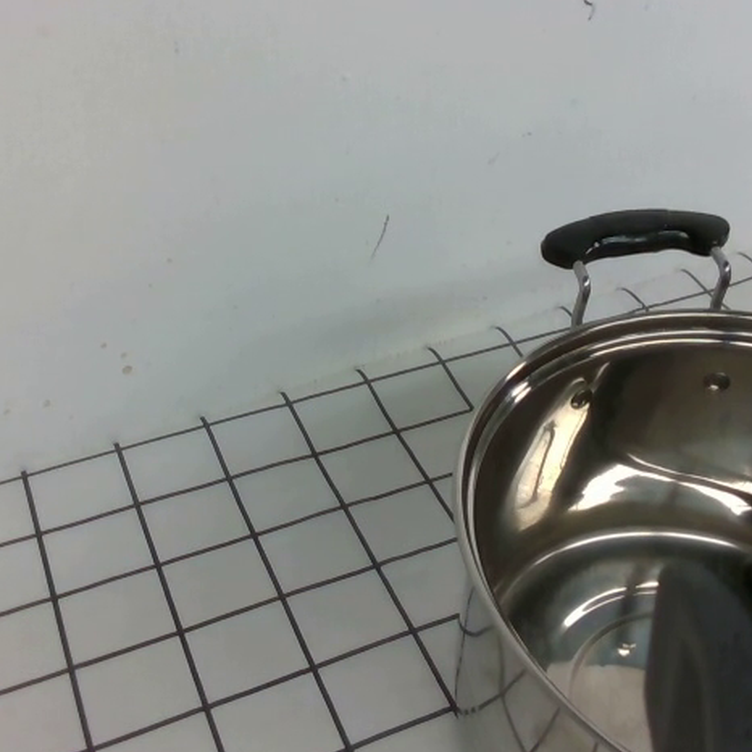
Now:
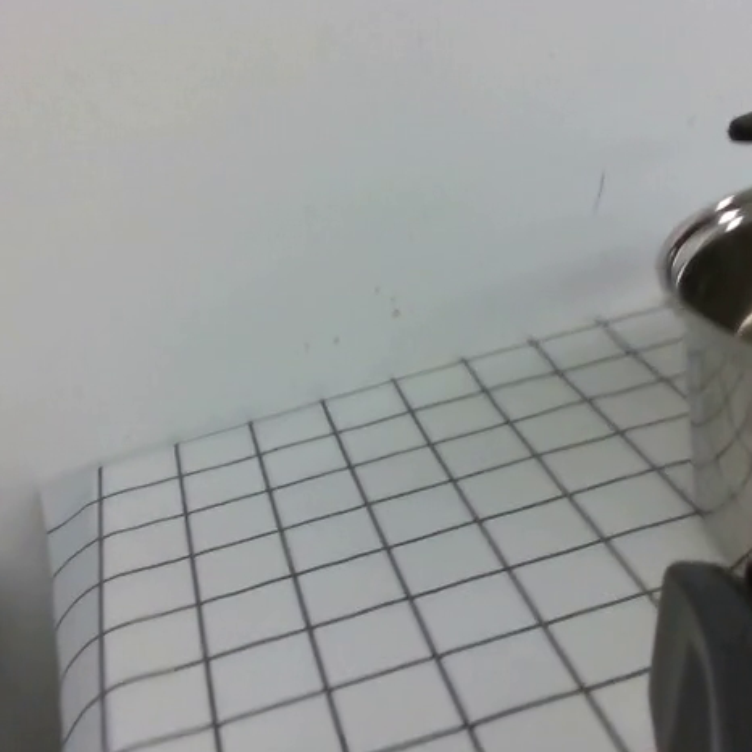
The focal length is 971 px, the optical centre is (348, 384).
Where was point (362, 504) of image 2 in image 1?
[61, 669]
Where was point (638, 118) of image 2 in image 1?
[431, 162]
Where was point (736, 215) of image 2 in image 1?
[530, 382]
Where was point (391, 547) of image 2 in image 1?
[94, 750]
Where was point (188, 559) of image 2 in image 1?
out of view
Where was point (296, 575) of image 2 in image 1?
out of view
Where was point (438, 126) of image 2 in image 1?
[190, 162]
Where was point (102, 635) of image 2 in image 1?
out of view
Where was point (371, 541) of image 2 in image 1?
[74, 737]
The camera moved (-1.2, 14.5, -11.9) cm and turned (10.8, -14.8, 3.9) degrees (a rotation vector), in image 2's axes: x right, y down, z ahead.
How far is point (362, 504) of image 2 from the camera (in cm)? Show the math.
Match in image 1: (61, 669)
Lens distortion: small
Without the rotation = (61, 669) rotated by (-10.8, 14.8, -3.9) degrees = (335, 878)
Shift in y = 878 - 504 = 374 px
Pixels from centre = 878 - 384 = 494 px
Depth = (focal length × move down - pixels from centre × move ahead) / shift = (971 × 14.5 - 494 × (-11.9)) / 374 = (14079.5 - (-5878.6)) / 374 = 19958.1 / 374 = 53.4 cm
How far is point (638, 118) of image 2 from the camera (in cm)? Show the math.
Match in image 1: (431, 162)
Lens distortion: small
Without the rotation = (431, 162) rotated by (-10.8, 14.8, -3.9) degrees = (680, 329)
Shift in y = 329 - 118 = 211 px
Pixels from centre = 329 - 384 = -55 px
Depth = (focal length × move down - pixels from centre × move ahead) / shift = (971 × 14.5 - (-55) × (-11.9)) / 211 = (14079.5 - 654.5) / 211 = 13425 / 211 = 63.6 cm
